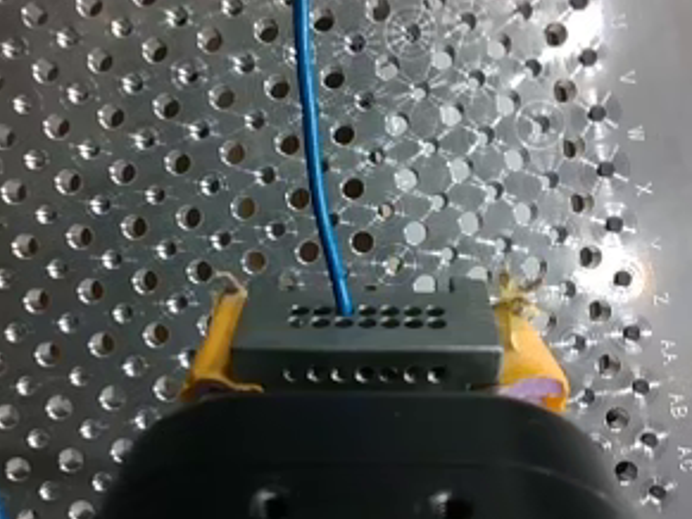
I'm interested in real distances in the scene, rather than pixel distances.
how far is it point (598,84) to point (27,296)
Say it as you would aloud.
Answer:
Nine inches
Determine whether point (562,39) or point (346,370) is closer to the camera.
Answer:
Point (346,370)
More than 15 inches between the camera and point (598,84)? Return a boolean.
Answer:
False
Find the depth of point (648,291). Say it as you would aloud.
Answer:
Ten inches
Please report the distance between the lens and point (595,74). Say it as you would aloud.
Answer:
Ten inches
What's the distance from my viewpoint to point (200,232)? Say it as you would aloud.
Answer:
Ten inches
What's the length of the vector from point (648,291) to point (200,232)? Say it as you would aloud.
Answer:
Seven inches
